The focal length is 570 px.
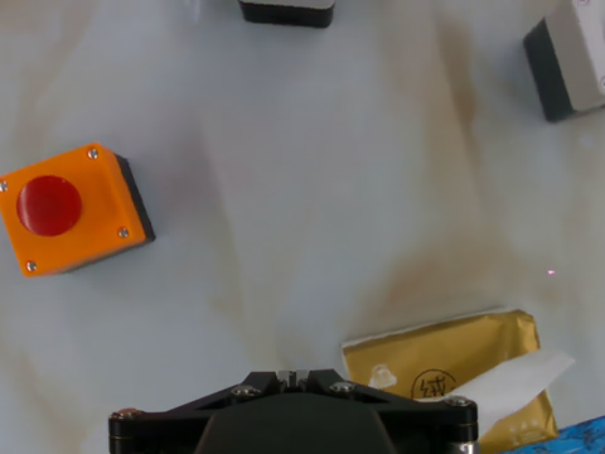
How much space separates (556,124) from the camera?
45.9 centimetres

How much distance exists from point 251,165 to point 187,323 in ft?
0.441

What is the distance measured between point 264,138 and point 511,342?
0.238 meters

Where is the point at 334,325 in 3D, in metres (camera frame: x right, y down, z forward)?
(0.025, 0.078, 0.448)

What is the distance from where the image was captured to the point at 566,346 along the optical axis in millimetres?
451

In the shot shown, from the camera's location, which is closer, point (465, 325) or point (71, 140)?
point (465, 325)

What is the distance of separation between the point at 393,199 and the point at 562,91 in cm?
14.5

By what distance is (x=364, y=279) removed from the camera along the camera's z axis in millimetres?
450

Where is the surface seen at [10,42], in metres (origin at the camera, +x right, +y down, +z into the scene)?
(-0.231, -0.146, 0.453)

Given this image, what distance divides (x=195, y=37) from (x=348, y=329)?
262 millimetres

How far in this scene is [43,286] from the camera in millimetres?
446

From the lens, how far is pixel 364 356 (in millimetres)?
398

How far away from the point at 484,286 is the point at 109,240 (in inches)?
11.25

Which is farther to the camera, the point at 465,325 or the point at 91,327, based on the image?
the point at 91,327

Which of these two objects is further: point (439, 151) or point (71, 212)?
point (439, 151)

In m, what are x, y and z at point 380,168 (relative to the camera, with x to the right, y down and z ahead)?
(0.062, -0.047, 0.454)

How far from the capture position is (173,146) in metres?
0.452

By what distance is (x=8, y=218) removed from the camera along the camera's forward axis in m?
0.382

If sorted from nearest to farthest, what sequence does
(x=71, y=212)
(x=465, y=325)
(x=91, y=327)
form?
1. (x=71, y=212)
2. (x=465, y=325)
3. (x=91, y=327)

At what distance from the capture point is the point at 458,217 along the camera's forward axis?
454mm

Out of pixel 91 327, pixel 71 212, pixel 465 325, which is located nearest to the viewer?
pixel 71 212

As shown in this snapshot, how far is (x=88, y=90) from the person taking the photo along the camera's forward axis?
0.452 meters

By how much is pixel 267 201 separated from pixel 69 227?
0.151 m
